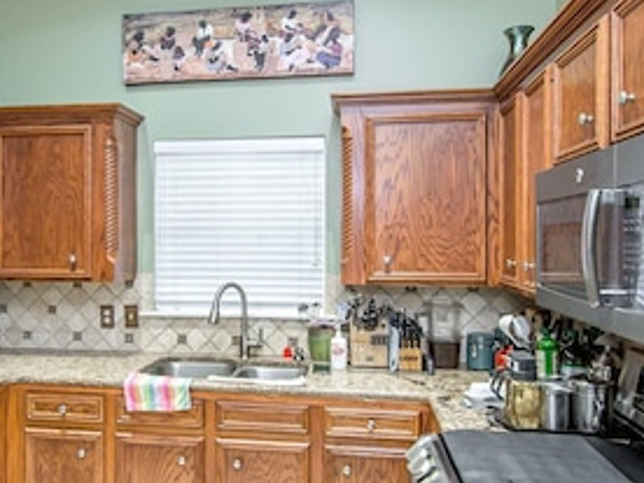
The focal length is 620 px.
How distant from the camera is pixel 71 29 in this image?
3375 mm

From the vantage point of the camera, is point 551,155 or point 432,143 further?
point 432,143

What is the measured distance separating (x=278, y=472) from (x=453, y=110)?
1.80 metres

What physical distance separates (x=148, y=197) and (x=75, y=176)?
0.44 meters

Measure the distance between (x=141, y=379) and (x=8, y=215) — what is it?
1194 millimetres

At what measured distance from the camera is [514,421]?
7.05 feet

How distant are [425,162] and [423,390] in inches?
41.0

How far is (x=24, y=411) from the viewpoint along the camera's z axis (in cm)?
266

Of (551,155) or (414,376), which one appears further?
(414,376)

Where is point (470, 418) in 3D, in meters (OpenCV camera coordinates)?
(0.51, 0.63, 2.25)

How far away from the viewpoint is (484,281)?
293 cm

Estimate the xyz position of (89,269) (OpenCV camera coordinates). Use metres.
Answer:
(-1.19, 0.14, 3.03)

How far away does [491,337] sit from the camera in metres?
3.08

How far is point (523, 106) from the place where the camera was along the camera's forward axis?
2.59 meters

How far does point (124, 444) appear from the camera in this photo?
2.65 meters

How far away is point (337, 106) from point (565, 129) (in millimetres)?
1164

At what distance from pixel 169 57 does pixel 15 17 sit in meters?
0.96

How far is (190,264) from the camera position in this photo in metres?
3.35

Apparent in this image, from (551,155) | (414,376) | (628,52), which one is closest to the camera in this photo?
(628,52)

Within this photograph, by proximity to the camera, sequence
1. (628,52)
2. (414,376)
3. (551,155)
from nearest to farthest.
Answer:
(628,52), (551,155), (414,376)

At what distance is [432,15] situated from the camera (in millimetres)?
3280

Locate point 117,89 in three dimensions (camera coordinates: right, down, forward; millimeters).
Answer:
(-1155, -845, 3380)

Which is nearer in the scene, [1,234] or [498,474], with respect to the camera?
[498,474]
